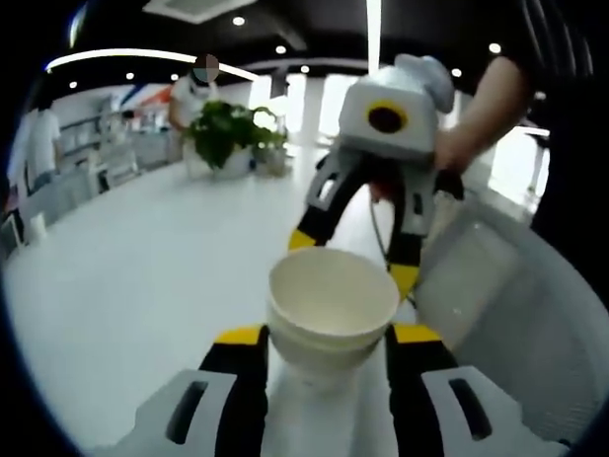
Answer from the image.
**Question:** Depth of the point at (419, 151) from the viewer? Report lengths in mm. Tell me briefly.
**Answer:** From the lens, the point at (419, 151) is about 124 mm away.

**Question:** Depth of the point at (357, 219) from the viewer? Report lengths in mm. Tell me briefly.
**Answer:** From the lens, the point at (357, 219) is about 467 mm away.

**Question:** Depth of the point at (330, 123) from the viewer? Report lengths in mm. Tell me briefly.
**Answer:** From the lens, the point at (330, 123) is about 4682 mm away.

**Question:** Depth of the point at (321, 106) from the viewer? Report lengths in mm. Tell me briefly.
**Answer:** From the lens, the point at (321, 106) is about 4564 mm away.

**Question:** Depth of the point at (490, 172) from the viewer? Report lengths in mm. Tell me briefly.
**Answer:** From the lens, the point at (490, 172) is about 1904 mm away.

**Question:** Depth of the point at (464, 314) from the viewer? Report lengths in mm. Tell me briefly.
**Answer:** From the lens, the point at (464, 314) is about 186 mm away.

